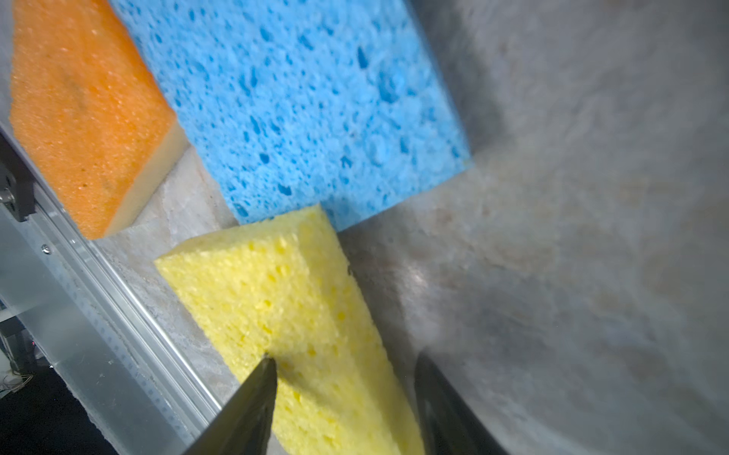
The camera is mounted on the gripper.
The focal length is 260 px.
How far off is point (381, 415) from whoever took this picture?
Approximately 8.2 centimeters
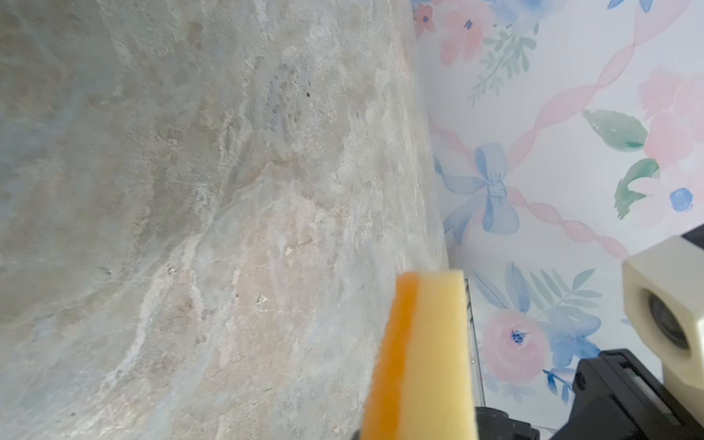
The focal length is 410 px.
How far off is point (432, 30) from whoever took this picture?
Approximately 62.9 centimeters
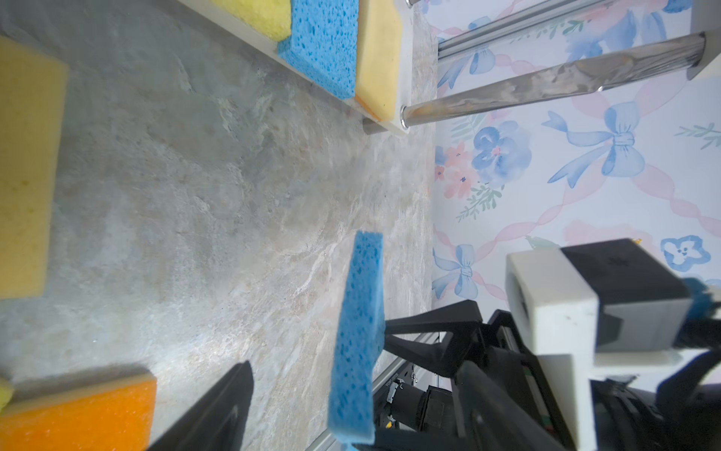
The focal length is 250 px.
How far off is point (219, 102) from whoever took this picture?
Approximately 21.9 centimeters
